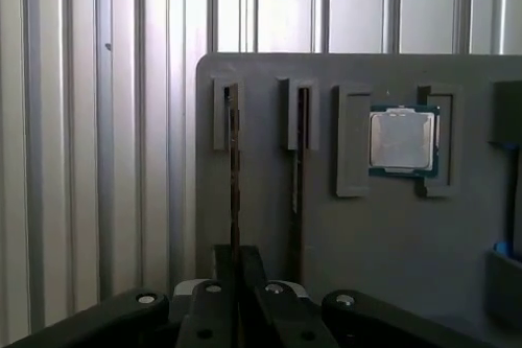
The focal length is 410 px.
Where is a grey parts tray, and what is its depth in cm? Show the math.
Location: (405, 240)
Edges: (197, 204), (508, 204)
Span in the image = 508 - 197 = 311 px
Physical span ≈ 16.9 cm
Depth = focal length * physical span / span in the image = 410 * 16.9 / 311 = 22.3 cm
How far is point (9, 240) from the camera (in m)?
0.23
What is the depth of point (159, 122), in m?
0.23
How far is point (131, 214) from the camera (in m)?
0.23
